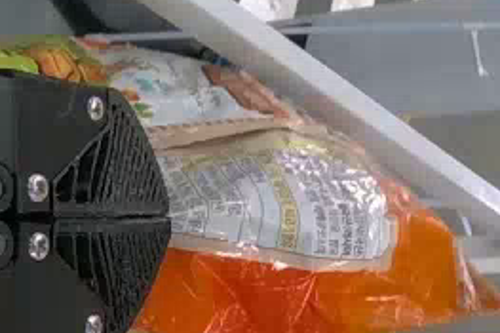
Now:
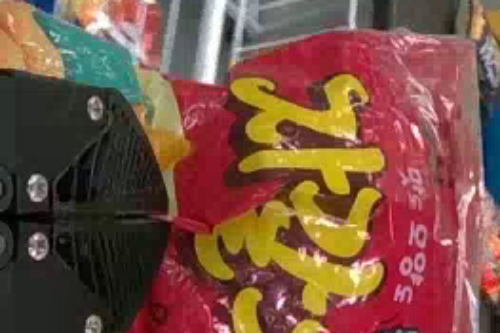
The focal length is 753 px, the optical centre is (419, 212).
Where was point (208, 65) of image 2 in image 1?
out of view
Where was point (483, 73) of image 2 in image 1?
out of view
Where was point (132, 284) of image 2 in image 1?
on the gripper
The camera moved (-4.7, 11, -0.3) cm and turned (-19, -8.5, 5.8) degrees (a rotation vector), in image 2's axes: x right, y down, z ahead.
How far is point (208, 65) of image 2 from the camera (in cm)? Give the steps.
Same point in image 1: out of view, so can't triangulate
Estimated depth: about 44.2 cm
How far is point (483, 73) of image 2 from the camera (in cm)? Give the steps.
Same point in image 1: out of view, so can't triangulate
Estimated depth: about 142.8 cm
